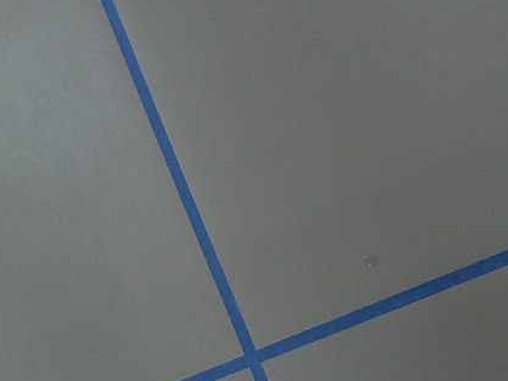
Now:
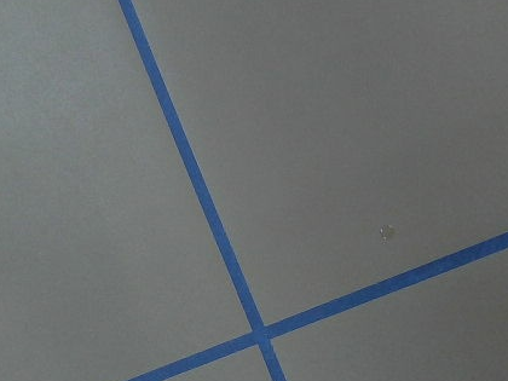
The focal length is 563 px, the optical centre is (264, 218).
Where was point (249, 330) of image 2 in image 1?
[241, 354]
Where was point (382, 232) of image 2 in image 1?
[367, 260]
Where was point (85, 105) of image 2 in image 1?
[85, 139]
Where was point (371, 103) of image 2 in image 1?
[355, 137]
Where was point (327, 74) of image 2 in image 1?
[313, 110]
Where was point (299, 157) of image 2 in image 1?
[287, 188]
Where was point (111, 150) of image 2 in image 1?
[110, 182]
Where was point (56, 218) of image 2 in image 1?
[57, 246]
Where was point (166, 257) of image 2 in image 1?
[162, 283]
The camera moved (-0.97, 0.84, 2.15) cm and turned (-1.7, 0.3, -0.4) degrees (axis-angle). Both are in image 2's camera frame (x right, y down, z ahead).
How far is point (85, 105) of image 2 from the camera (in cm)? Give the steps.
Match in image 1: (85, 139)
Lens distortion: small
With the camera's turn undone = (85, 139) rotated by (1.7, -0.3, 0.4) degrees = (82, 120)
Parallax in y = 120 − 105 = 15 px
Pixels from centre = 120 − 218 = -98 px
Depth = (focal length × move down − pixels from centre × move ahead) ÷ parallax = (563 × 0.84 − (-98) × 2.15) ÷ 15 = (472.92 − (-210.7)) ÷ 15 = 683.62 ÷ 15 = 45.6 cm
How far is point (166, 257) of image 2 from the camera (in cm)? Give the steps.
Match in image 1: (162, 283)
Lens distortion: small
With the camera's turn undone = (162, 283) rotated by (1.7, -0.3, 0.4) degrees = (159, 265)
Parallax in y = 265 − 257 = 8 px, too small to triangulate
Depth by eye ≈ 43.8 cm
